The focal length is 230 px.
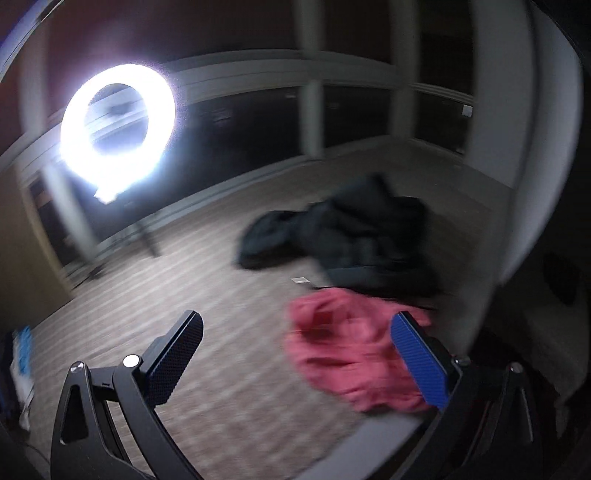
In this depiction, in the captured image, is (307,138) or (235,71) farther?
(307,138)

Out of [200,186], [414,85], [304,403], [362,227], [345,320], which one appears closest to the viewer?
[304,403]

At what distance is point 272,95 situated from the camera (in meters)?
0.658

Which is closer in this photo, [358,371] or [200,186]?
[358,371]

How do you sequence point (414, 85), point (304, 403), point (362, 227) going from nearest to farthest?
point (304, 403) < point (362, 227) < point (414, 85)

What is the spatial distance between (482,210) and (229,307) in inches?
31.04

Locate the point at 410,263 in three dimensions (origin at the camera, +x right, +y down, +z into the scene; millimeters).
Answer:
(190, 30, 340)

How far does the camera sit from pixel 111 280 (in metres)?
0.407

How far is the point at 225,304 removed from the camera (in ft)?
1.196

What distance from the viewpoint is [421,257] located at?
14.13 inches

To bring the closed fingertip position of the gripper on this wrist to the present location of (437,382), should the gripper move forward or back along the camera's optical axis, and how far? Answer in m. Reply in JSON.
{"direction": "back", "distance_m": 0.073}

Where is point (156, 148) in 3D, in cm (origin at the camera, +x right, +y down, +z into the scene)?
(-30.0, -21.1, 39.2)

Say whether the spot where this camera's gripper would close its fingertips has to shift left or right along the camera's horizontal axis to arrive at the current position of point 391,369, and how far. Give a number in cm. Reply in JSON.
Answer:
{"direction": "right", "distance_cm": 11.6}

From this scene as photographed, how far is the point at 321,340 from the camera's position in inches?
11.33

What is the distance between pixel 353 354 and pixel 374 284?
0.114 m

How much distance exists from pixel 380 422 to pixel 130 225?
780mm

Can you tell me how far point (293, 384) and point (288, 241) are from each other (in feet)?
0.874

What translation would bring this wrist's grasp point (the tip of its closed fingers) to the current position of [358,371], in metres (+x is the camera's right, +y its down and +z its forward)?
(0.076, 0.117, 0.109)

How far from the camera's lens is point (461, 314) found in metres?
0.306

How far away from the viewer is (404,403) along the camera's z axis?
19.6cm

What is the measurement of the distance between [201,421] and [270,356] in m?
0.141

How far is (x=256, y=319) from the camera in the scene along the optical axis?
1.122 ft

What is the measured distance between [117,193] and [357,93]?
100.0 cm

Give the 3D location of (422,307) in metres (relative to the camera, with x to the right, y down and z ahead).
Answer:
(0.214, 0.104, 0.329)

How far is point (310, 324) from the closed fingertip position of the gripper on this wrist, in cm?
18.3

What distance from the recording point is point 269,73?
545mm

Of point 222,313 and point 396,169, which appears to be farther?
point 396,169
